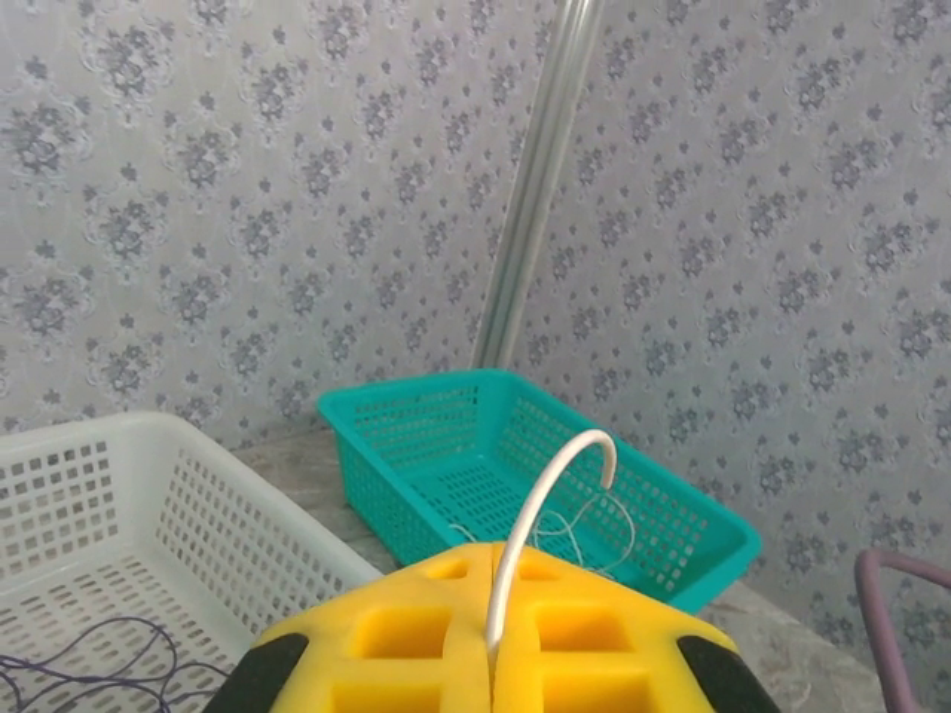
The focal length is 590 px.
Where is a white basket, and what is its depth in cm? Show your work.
Pixel: (134, 519)
Edge pixels: (189, 425), (189, 658)
Span in pixels = 658 − 425 = 233 px
Physical span ≈ 16.5 cm
Distance = focal length × physical span ÷ span in pixels = 590 × 16.5 ÷ 233 = 41.8 cm
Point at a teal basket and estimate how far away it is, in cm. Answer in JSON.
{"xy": [443, 452], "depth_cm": 67.2}
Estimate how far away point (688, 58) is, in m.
0.649
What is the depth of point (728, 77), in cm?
62.4
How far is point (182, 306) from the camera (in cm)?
54.0
